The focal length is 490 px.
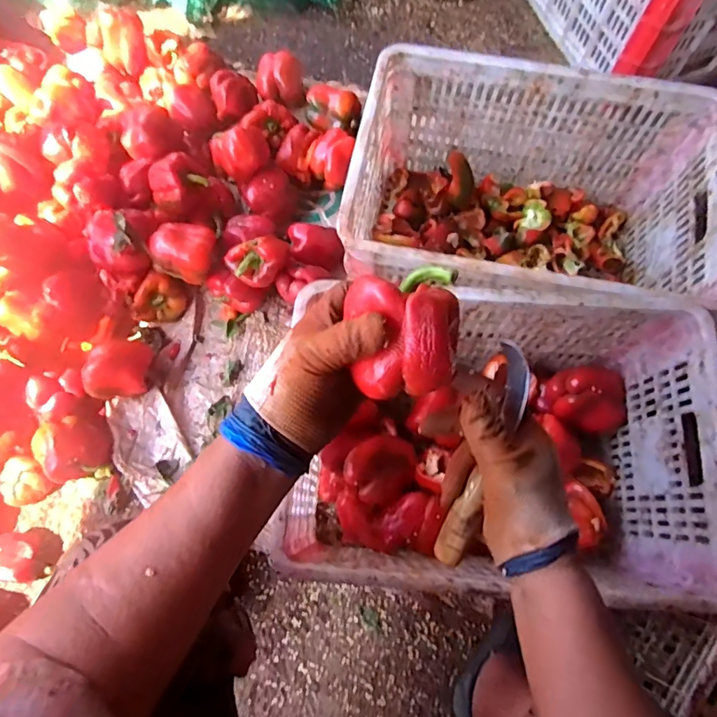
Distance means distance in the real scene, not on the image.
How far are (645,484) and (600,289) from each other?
0.30m

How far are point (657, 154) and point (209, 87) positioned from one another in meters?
0.85

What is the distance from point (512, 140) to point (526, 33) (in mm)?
446

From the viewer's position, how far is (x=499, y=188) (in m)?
0.93

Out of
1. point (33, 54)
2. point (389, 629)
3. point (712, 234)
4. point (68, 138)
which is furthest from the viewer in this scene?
point (33, 54)

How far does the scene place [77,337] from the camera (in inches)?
32.44

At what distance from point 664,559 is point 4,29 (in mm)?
1681

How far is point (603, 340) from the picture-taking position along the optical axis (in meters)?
0.73

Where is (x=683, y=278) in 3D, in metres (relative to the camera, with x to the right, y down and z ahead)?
(0.472, -0.116, 0.719)

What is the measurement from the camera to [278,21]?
112.8cm

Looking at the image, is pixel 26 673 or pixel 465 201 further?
pixel 465 201

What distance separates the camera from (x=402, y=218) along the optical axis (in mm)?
923

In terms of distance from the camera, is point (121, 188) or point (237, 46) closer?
point (121, 188)

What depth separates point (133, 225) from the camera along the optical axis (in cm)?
82.8

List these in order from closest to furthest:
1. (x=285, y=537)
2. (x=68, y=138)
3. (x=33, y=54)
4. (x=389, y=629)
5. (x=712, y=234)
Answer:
(x=285, y=537)
(x=712, y=234)
(x=389, y=629)
(x=68, y=138)
(x=33, y=54)

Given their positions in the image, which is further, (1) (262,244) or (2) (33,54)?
(2) (33,54)

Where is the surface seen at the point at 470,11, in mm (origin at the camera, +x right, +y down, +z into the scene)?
(257, -799, 1140)

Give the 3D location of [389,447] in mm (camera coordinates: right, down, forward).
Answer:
(45, 129, 718)

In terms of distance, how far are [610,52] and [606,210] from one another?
349 millimetres

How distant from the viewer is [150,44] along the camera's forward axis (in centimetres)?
98.3

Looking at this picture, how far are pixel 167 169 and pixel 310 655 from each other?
32.27 inches

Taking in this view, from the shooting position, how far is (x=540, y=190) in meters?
0.90

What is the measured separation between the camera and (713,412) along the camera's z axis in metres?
0.57
